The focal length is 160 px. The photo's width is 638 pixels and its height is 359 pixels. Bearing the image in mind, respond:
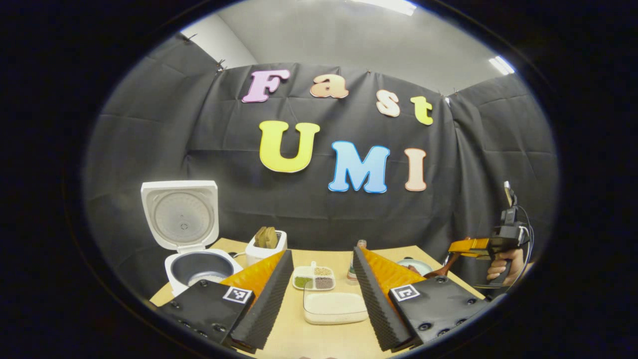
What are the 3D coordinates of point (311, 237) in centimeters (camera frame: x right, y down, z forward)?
(-5.4, 38.6, 94.2)

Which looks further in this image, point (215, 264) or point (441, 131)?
point (441, 131)

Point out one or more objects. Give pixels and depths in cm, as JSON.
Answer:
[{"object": "rice cooker", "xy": [199, 267], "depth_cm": 37.1}]

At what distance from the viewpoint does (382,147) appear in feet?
2.932

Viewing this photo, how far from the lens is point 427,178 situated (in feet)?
3.002

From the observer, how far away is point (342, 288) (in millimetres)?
490

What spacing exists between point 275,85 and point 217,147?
1.999ft

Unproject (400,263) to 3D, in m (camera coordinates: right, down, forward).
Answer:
(0.400, 0.458, 0.625)

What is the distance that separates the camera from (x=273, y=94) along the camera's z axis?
86.3cm

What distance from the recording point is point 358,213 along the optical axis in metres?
0.926

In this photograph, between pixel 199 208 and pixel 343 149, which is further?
pixel 343 149

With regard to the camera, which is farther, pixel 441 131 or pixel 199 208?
pixel 441 131

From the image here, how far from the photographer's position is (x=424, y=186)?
2.989ft

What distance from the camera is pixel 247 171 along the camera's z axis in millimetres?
881

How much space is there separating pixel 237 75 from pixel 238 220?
1205 millimetres

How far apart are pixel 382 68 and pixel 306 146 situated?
0.971 meters

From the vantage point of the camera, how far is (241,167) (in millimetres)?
874

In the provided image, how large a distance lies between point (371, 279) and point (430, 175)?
1114mm
